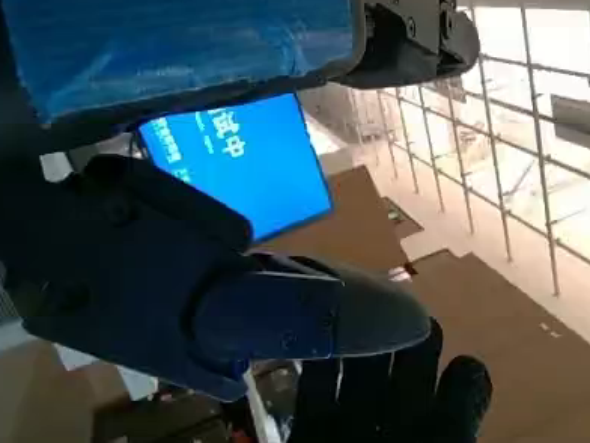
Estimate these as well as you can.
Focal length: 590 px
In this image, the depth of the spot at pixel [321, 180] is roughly 133.5 cm.
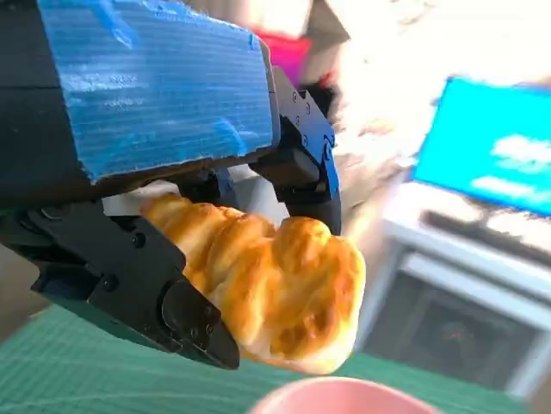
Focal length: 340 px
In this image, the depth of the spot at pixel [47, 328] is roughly 31.9 cm.
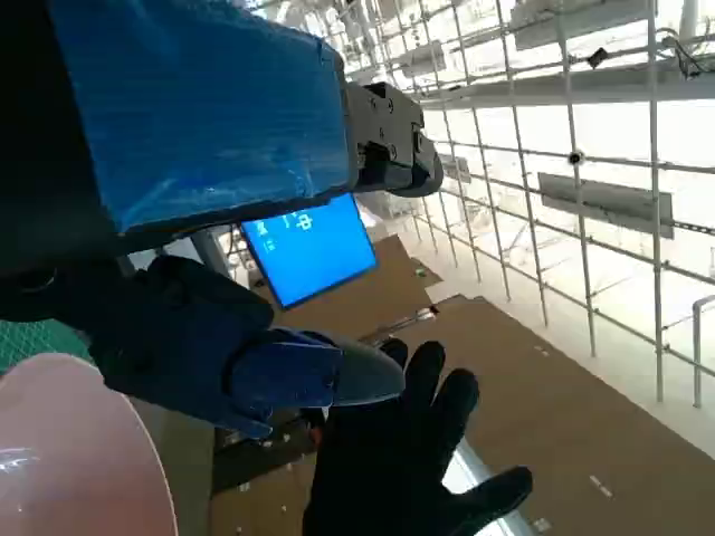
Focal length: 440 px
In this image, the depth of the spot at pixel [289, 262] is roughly 129.4 cm.
